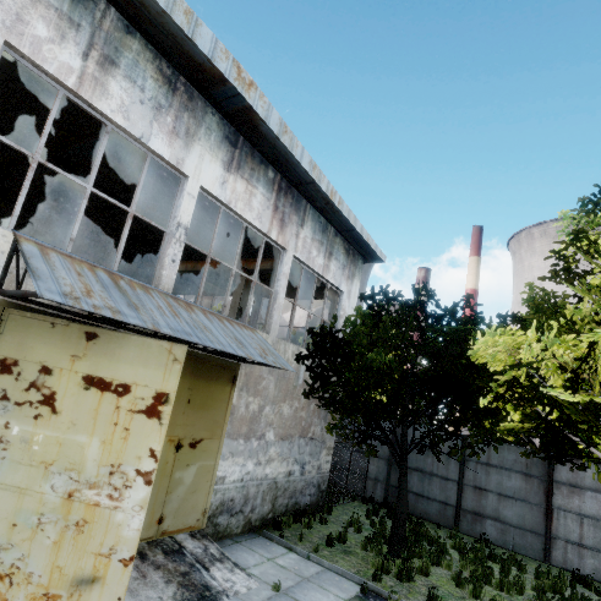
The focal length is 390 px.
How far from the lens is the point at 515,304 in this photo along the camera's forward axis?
81.0 meters

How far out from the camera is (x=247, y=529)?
34.9 ft

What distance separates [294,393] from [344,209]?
6.27 metres

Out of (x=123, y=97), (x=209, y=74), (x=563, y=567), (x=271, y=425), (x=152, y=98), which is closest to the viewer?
(x=123, y=97)

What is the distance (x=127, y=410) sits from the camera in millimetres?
5290

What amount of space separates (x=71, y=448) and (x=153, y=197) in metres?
11.6

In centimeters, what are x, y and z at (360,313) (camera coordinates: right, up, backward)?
(179, -42, -1235)

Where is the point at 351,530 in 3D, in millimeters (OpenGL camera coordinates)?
(1625, -7573, -13056)

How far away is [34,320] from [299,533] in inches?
387

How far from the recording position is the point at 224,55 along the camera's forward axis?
8222 mm

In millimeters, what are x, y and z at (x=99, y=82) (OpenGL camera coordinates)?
(-3552, 3836, -6619)

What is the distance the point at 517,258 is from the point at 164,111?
8899 centimetres

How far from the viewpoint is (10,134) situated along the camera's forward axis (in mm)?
11764

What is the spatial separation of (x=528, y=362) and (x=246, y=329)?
20.8ft

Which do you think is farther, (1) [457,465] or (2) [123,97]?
(1) [457,465]

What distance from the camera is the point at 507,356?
30.5 feet

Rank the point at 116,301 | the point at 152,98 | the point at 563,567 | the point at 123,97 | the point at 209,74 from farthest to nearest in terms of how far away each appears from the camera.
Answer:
the point at 563,567
the point at 209,74
the point at 152,98
the point at 123,97
the point at 116,301

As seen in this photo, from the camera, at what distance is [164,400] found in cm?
536

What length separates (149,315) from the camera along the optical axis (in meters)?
6.26

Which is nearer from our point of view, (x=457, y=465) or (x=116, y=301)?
(x=116, y=301)

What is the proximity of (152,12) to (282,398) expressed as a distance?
9788mm

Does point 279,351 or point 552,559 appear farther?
point 552,559

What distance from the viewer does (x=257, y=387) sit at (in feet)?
35.4
